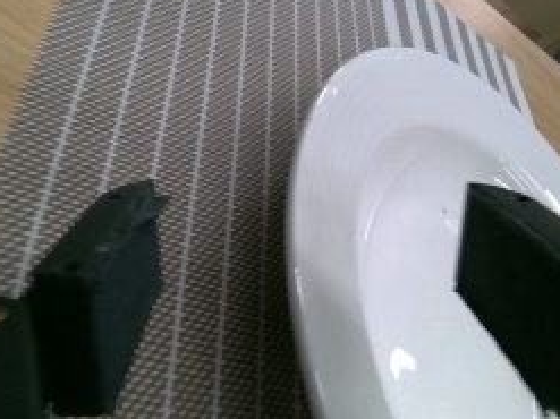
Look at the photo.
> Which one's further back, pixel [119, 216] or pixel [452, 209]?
pixel [452, 209]
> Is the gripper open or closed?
The gripper is open, with a wide gap between its two dark fingers.
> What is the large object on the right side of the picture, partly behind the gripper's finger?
It is a shiny white plate with a wide rim.
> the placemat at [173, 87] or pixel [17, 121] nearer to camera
pixel [17, 121]
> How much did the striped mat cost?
The photo can't show what the mat cost, so I can't tell.
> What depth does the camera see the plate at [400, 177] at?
0.188 metres
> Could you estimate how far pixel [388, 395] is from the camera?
0.156 metres
